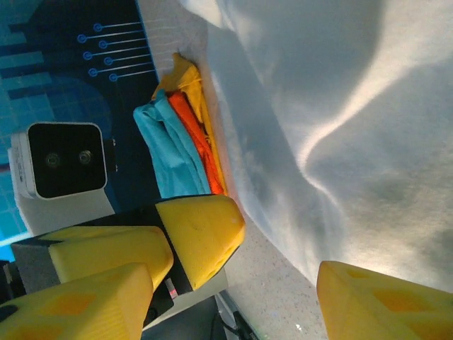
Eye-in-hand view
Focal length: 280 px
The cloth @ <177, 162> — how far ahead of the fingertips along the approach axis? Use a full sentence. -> The forward offset of the cloth @ <177, 162> from the gripper's fingertips along the gripper's axis is 26.6 centimeters.
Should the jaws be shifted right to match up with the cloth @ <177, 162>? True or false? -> false
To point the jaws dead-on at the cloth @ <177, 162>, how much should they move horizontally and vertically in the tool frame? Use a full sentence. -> The sideways and vertical offset from the gripper's axis to the cloth @ <177, 162> is 6.9 centimeters left and 7.8 centimeters down.
